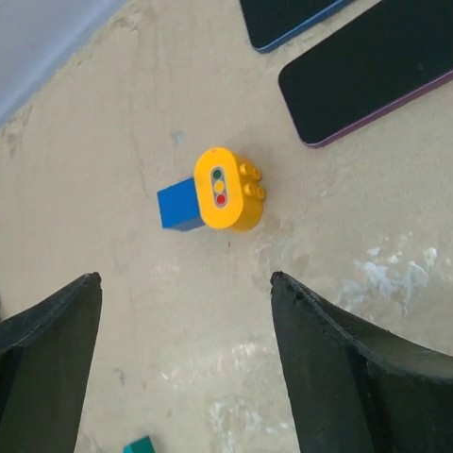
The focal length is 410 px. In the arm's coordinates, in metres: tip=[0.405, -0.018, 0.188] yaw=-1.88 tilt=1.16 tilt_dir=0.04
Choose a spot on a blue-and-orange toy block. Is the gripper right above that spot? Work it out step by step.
Blue-and-orange toy block: pixel (216, 193)
Going straight down, the gripper lands at: (335, 315)
Gap right in the image ≈ -0.069 m
Gap up in the image ≈ 0.090 m
Image right, in the arm's axes = (cos(yaw), sin(yaw)) = (cos(-1.88), sin(-1.88)) = (-0.304, -0.953)
Image up, in the arm's axes = (-sin(yaw), cos(yaw)) = (0.953, -0.304)
Move = gap right · image right + gap up · image up = -0.069 · (-0.304, -0.953) + 0.090 · (0.953, -0.304) = (0.107, 0.038) m
Goal = tip + move = (0.405, -0.018) + (0.107, 0.038) = (0.512, 0.020) m
Distance to move = √(0.107² + 0.038²) = 0.114 m
Lined up (within 0.02 m)? 0.114 ≥ 0.02, so no
